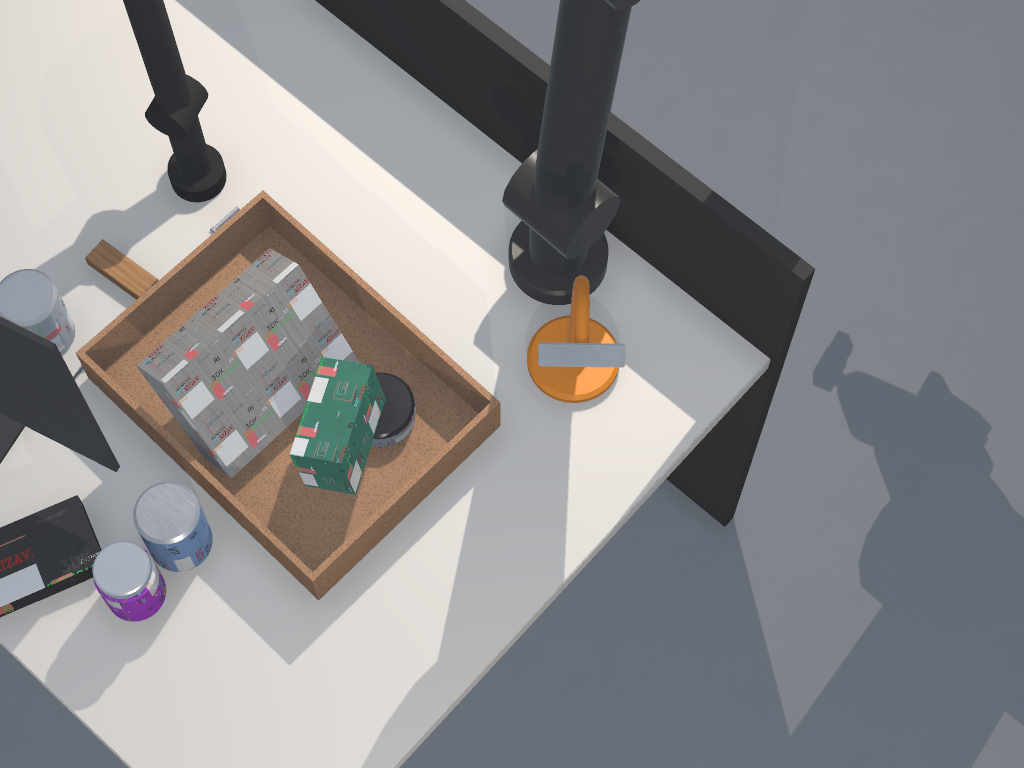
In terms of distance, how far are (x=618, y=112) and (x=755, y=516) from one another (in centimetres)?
72.6

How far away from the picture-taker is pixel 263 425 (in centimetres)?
224.7

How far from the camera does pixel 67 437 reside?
2.141 metres

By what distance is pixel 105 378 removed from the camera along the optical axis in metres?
2.249

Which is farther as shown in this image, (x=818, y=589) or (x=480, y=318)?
(x=818, y=589)

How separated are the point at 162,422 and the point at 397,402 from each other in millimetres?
284

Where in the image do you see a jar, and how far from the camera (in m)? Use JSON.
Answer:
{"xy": [129, 581], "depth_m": 2.128}

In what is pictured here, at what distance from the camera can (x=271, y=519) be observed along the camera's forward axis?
225.8 centimetres

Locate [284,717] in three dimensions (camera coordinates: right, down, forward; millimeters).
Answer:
(-255, 374, 2171)

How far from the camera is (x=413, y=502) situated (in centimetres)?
224.7

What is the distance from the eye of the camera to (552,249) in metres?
2.286

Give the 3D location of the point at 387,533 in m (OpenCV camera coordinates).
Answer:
(-0.145, 0.174, 2.252)

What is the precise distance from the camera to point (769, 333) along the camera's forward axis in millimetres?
2291

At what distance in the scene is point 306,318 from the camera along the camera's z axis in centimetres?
223.0

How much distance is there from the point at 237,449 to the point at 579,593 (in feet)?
2.590

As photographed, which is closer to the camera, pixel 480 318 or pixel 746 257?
pixel 746 257

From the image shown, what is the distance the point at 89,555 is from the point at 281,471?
0.241 m

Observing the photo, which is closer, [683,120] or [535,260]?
[535,260]
